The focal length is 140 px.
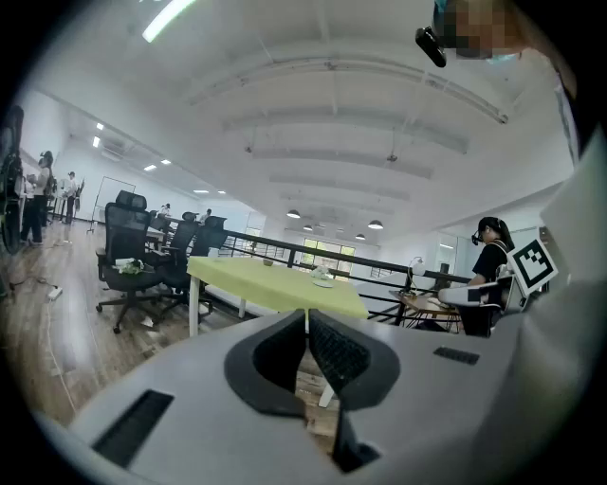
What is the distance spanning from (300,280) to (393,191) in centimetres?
477.0

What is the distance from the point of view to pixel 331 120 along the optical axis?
7.421 ft

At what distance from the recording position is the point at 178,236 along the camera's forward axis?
168.4 centimetres

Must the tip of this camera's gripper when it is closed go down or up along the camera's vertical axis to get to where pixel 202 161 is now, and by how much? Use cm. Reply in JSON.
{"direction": "up", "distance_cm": 196.0}

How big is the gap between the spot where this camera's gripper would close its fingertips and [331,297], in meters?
0.692

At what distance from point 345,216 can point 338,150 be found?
3.097 m

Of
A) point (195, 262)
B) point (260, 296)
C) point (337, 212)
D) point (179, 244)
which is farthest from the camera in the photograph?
point (337, 212)

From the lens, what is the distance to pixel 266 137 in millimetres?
3257

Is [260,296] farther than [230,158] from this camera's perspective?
No

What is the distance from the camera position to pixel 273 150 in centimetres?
376.2

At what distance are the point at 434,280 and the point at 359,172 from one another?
11.436ft

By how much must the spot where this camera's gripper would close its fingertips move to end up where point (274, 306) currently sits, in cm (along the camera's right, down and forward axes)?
(-15.4, 27.6, 56.5)

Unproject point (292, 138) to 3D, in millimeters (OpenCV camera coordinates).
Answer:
(-282, -2654, 3221)

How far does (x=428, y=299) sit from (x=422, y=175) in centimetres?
369.4

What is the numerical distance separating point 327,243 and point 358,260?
4668mm

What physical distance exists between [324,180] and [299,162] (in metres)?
1.148

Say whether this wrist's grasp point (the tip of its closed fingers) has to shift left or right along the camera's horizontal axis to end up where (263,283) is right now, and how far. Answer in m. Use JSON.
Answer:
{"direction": "left", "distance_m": 0.225}

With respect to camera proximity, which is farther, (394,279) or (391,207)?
(391,207)

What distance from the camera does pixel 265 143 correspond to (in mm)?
3498

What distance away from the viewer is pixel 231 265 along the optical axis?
96.9 cm

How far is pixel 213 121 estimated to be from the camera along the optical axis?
249.8 centimetres

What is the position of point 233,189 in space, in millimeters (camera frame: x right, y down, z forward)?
(-2156, -1593, 4028)

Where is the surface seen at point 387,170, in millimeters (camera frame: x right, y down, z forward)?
(2337, -1966, 3415)

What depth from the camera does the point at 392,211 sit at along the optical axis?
5.142 metres

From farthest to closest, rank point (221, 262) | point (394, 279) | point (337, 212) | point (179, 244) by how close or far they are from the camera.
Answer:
point (337, 212), point (394, 279), point (179, 244), point (221, 262)

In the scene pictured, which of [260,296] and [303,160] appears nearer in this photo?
[260,296]

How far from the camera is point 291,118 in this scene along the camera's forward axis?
241.7 cm
